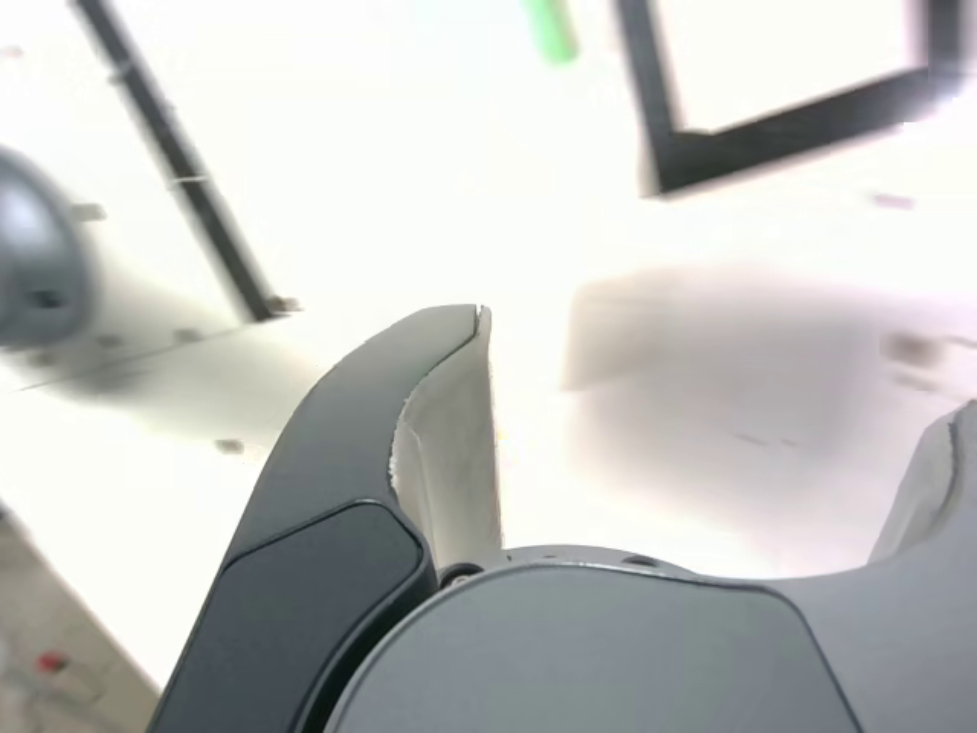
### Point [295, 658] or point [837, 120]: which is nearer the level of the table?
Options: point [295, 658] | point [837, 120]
point [837, 120]

